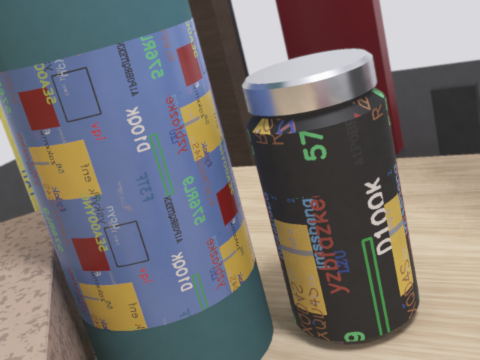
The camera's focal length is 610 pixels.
**the depth at the jar at column 333, row 194? A rough figure will do. Answer in a sentence.**
The jar at column 333, row 194 appears at a camera distance of 249 mm.

**Estimate how far from the lens the point at column 52, row 219 is. A rough figure will do. Answer in a sentence.**
The depth of the point at column 52, row 219 is 256 mm.

**In this image, which is closer: the point at column 229, row 151 or the point at column 439, row 119? Answer in a sentence.**
For the point at column 229, row 151 versus the point at column 439, row 119, closer to the camera is the point at column 229, row 151.

**Please identify which of the point at column 200, row 19 and the point at column 250, row 193 is nearest the camera. Answer in a sentence.**
The nearer to the camera, of the point at column 200, row 19 and the point at column 250, row 193, is the point at column 250, row 193.

